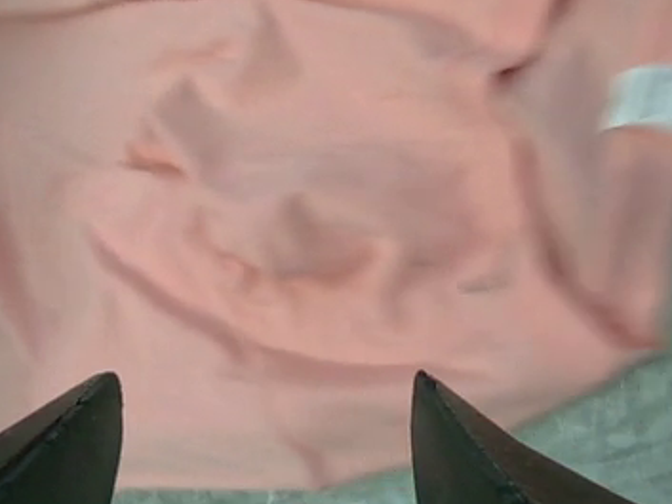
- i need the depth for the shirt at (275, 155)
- About 36.5 centimetres.
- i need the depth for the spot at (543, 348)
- About 29.0 centimetres.
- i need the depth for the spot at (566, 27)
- About 30.4 centimetres.
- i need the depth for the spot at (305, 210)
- About 34.4 centimetres.
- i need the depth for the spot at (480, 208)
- About 30.7 centimetres.
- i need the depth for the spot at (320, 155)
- About 35.2 centimetres.
